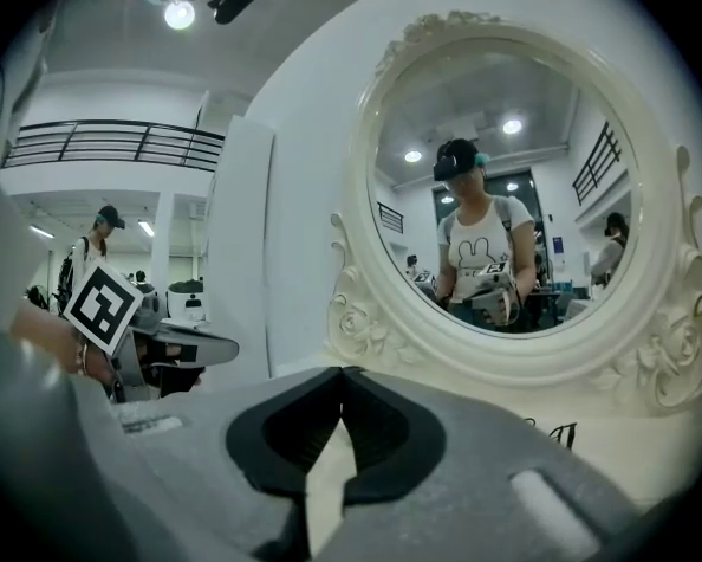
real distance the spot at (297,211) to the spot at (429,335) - 565 millimeters
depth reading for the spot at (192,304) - 1431 millimeters
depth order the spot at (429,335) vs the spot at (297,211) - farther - the spot at (297,211)
